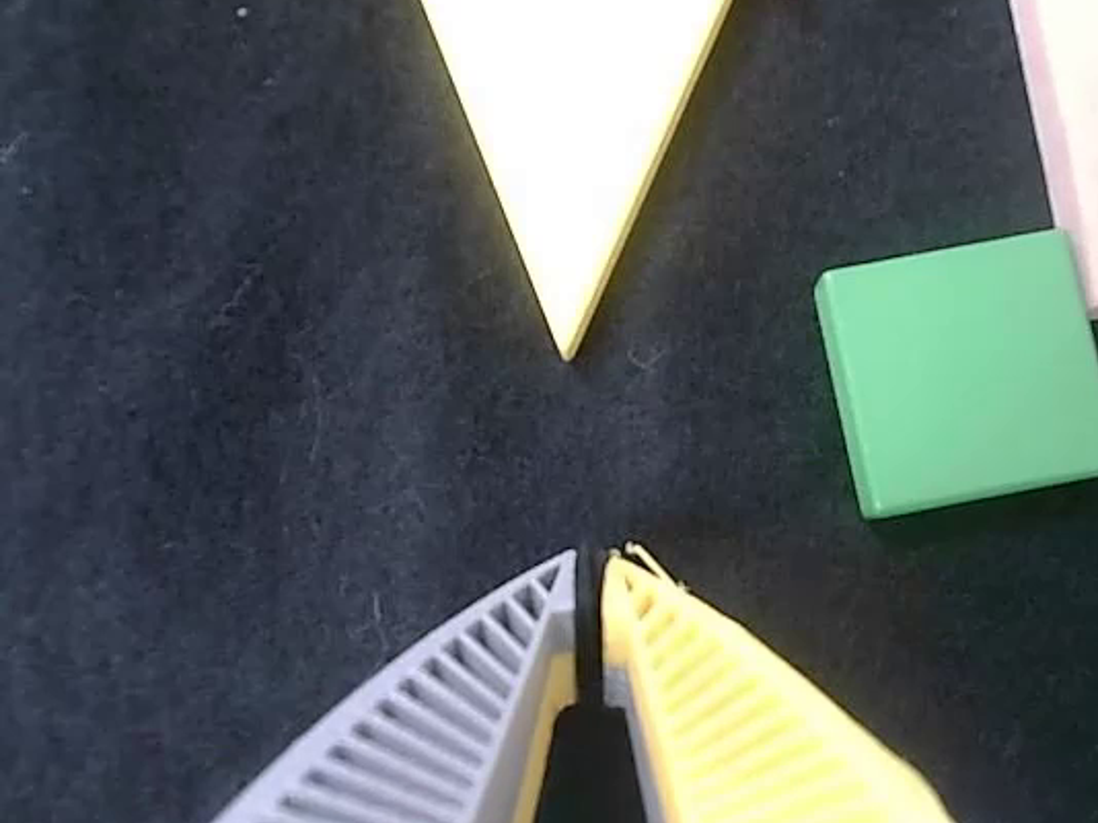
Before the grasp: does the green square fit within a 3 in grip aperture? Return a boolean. true
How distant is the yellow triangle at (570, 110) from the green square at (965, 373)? ~3 in
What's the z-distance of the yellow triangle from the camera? ~5 in
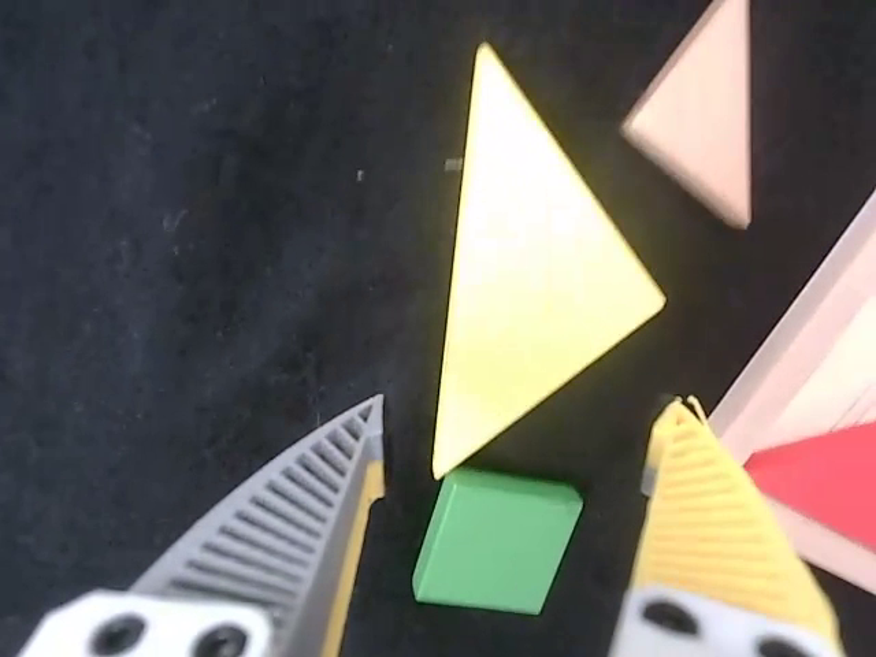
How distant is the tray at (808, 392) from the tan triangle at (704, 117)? ~3 in
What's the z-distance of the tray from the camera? ~6 in
